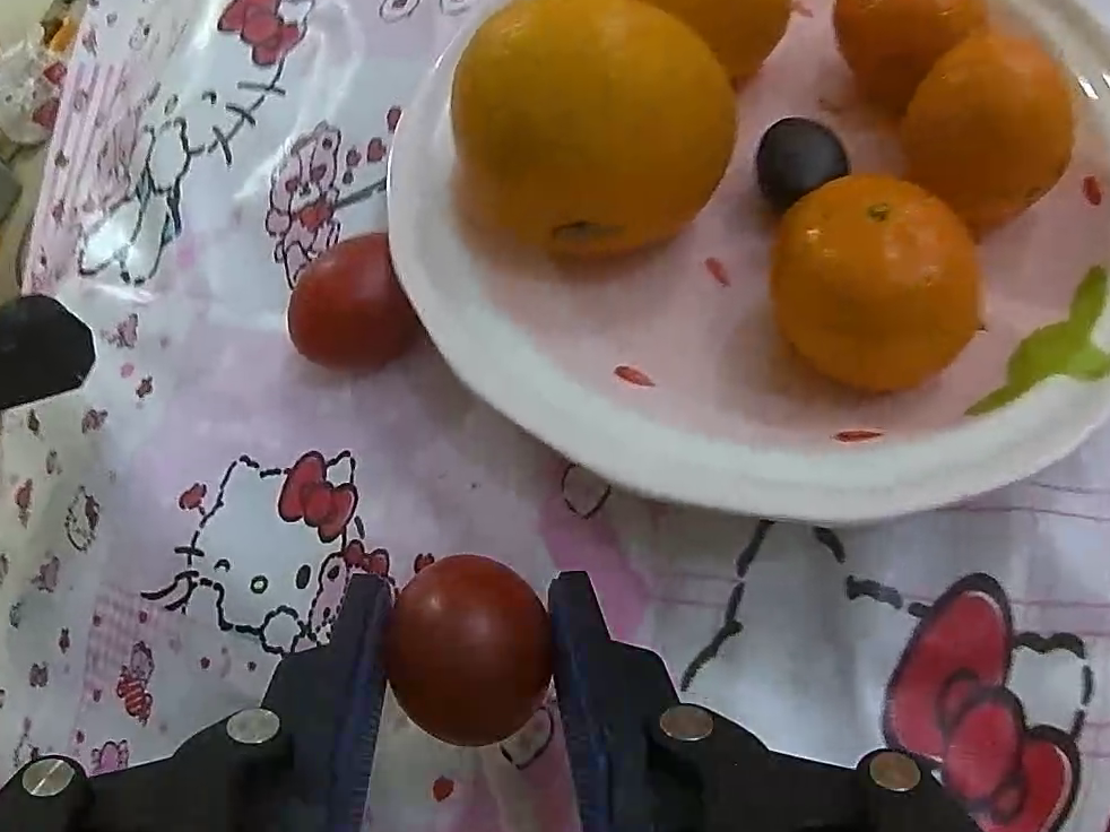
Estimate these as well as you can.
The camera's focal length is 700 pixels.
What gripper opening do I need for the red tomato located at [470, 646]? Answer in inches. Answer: 1.2 in
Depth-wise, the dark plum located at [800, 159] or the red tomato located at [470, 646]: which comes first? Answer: The red tomato
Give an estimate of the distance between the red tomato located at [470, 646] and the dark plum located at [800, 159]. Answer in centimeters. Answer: 12.2 cm
